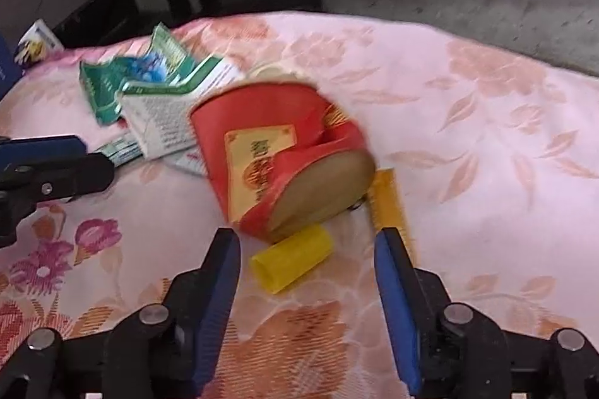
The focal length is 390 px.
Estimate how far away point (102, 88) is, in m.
0.226
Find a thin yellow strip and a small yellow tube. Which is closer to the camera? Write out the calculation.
Thin yellow strip: at (392, 210), depth ~ 16.0 cm
Small yellow tube: at (293, 261), depth ~ 13.4 cm
Depths: 13.4 < 16.0
Answer: small yellow tube
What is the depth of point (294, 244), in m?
0.136
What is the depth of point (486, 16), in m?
0.939
